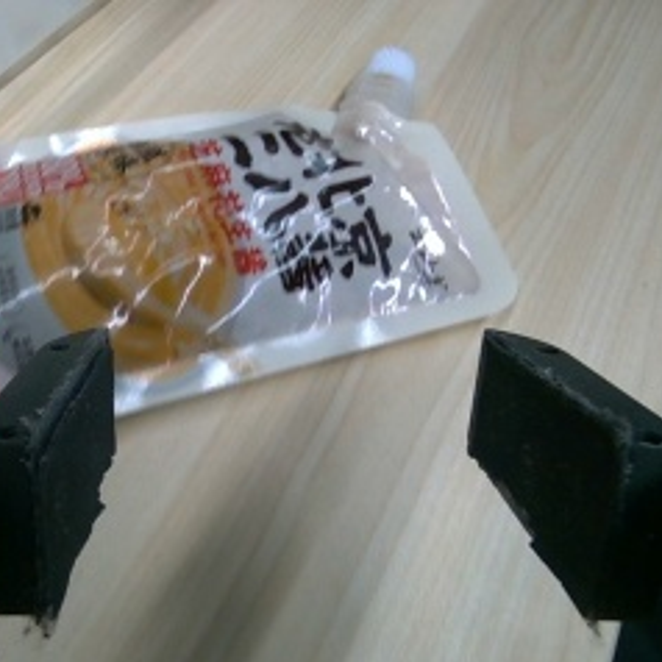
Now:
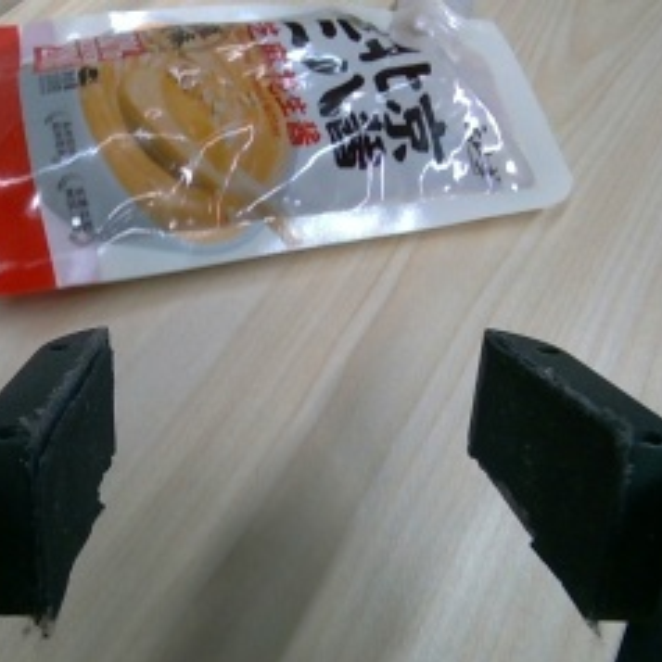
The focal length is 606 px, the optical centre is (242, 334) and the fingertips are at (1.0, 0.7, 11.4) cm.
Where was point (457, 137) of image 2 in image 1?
[403, 248]
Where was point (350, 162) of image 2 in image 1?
[298, 285]
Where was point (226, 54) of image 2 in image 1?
[170, 178]
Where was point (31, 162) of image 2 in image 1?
out of view
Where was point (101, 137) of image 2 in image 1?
[44, 277]
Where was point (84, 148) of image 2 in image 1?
[28, 293]
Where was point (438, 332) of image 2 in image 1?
[393, 452]
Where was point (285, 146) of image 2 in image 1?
[231, 275]
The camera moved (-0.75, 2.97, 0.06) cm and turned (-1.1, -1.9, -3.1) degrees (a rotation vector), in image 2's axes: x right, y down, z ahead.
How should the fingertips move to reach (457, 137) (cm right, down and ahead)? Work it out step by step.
Match in image 1: (403, 248)
Lens distortion: small
Corrected for the turn = (403, 248) rotated by (1.1, 1.9, 3.1) degrees = (430, 245)
Disparity in y = 245 - 137 = 108 px
Pixels from centre = 245 - 334 = -89 px
Depth = (focal length * move down - pixels from centre * move ahead) / disparity = (606 * 2.97 - (-89) * 0.06) / 108 = (1799.82 - (-5.34)) / 108 = 1805.16 / 108 = 16.7 cm
Right of the camera = (x - centre x) * depth / focal length = (457 - 242) * 16.7 / 606 = 5.9 cm
Down from the camera = (y - centre y) * depth / focal length = (137 - 334) * 16.7 / 606 = -5.4 cm
Offset = (right, down, depth) - fingertips = (5.9, -5.4, 16.7) - (1.0, 0.7, 11.4) = (4.9, -6.1, 5.3) cm
Between the fingers? no
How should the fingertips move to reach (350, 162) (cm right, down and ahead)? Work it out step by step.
Match in image 1: (298, 285)
Lens distortion: small
Corrected for the turn = (298, 285) rotated by (1.1, 1.9, 3.1) degrees = (321, 277)
Disparity in y = 277 - 162 = 115 px
Pixels from centre = 277 - 334 = -57 px
Depth = (focal length * move down - pixels from centre * move ahead) / disparity = (606 * 2.97 - (-57) * 0.06) / 115 = (1799.82 - (-3.42)) / 115 = 1803.24 / 115 = 15.7 cm
Right of the camera = (x - centre x) * depth / focal length = (350 - 242) * 15.7 / 606 = 2.8 cm
Down from the camera = (y - centre y) * depth / focal length = (162 - 334) * 15.7 / 606 = -4.5 cm
Offset = (right, down, depth) - fingertips = (2.8, -4.5, 15.7) - (1.0, 0.7, 11.4) = (1.8, -5.2, 4.3) cm
Between the fingers? no
